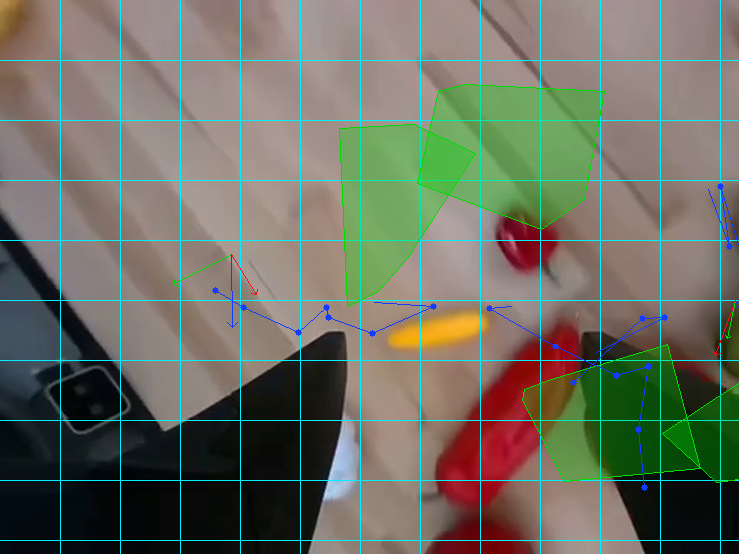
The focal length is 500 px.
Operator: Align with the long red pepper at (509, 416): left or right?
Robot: right
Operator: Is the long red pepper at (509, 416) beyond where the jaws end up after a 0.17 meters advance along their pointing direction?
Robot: no
